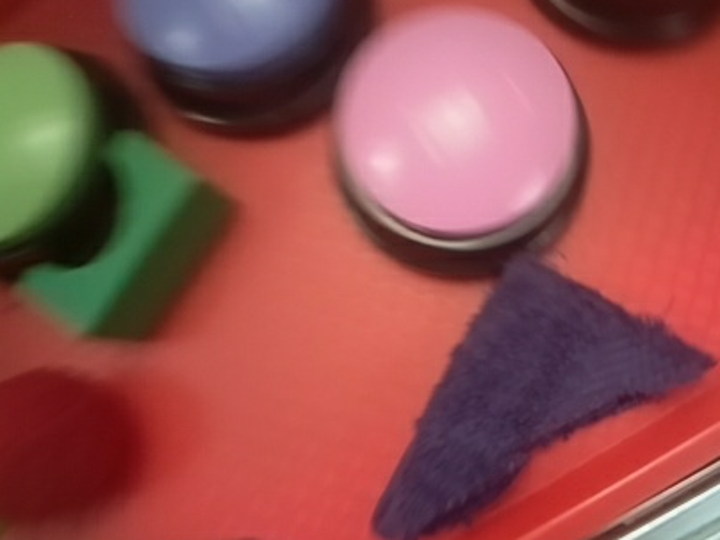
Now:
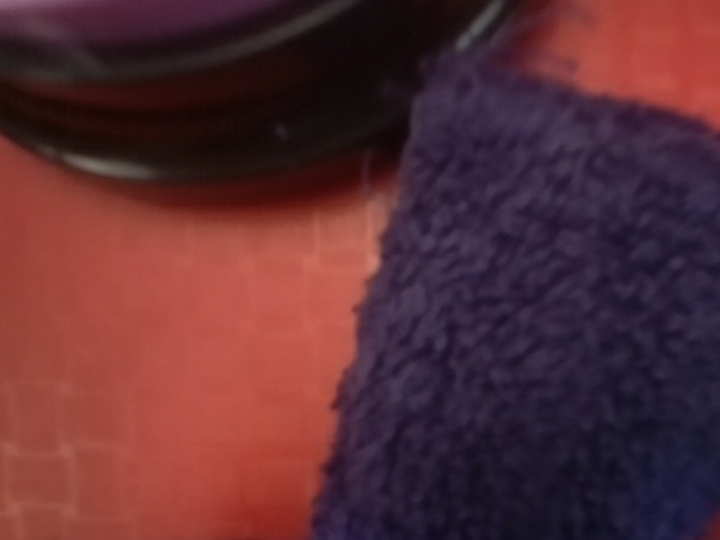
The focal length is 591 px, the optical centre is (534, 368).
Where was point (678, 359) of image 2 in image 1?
[565, 367]
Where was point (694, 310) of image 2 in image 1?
[575, 352]
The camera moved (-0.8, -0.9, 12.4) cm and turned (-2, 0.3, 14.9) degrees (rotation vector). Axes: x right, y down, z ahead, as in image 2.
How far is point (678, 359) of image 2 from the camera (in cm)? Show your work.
Same point in image 1: (565, 367)
Lens distortion: small
Without the rotation = (565, 367) rotated by (2, -0.3, -14.9) degrees = (558, 339)
Disparity in x = 558 - 678 = -120 px
Pixels from centre = 558 - 534 = 24 px
Depth = (focal length * move right - pixels from centre * move ahead) / disparity = (591 * (-0.8) - 24 * 12.4) / (-120) = (-472.8 - 297.6) / (-120) = -770.4 / (-120) = 6.4 cm
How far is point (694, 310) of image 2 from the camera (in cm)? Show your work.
Same point in image 1: (575, 352)
Lens distortion: small
Without the rotation = (575, 352) rotated by (2, -0.3, -14.9) degrees = (564, 322)
Disparity in x = 564 - 694 = -130 px
Pixels from centre = 564 - 534 = 30 px
Depth = (focal length * move right - pixels from centre * move ahead) / disparity = (591 * (-0.8) - 30 * 12.4) / (-130) = (-472.8 - 372) / (-130) = -844.8 / (-130) = 6.5 cm
